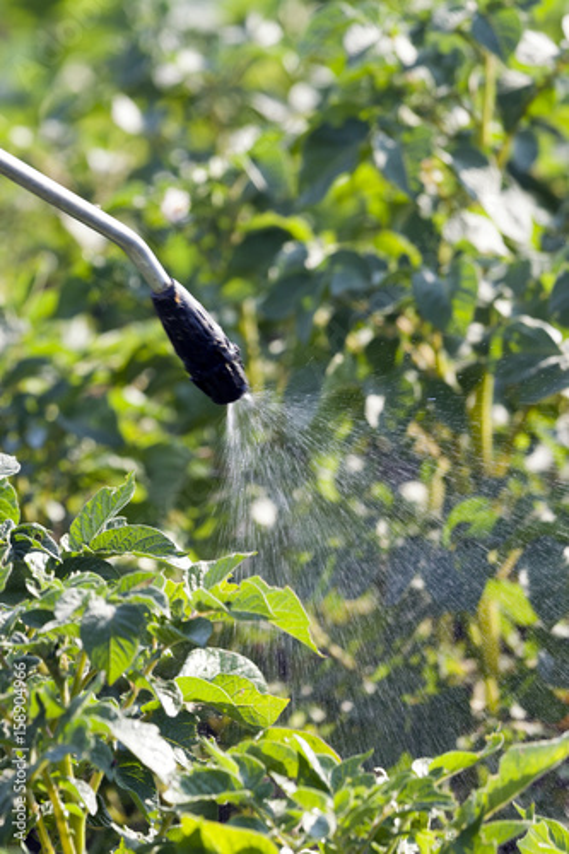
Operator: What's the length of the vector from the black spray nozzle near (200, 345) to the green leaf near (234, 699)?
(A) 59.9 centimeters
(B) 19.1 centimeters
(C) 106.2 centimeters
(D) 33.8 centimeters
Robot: B
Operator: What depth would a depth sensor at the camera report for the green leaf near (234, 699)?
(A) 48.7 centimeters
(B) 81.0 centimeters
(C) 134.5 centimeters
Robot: B
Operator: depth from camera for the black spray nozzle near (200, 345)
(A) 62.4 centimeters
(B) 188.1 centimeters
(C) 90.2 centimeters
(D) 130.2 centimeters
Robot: C
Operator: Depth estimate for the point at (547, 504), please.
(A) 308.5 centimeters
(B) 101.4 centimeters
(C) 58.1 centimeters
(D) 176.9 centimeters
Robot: B
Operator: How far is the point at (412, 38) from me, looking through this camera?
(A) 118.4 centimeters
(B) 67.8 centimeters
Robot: A
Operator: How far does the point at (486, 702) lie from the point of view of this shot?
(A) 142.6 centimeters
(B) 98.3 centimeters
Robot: B
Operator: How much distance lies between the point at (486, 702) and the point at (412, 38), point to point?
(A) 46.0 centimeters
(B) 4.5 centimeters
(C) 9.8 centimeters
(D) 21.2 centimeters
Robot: A
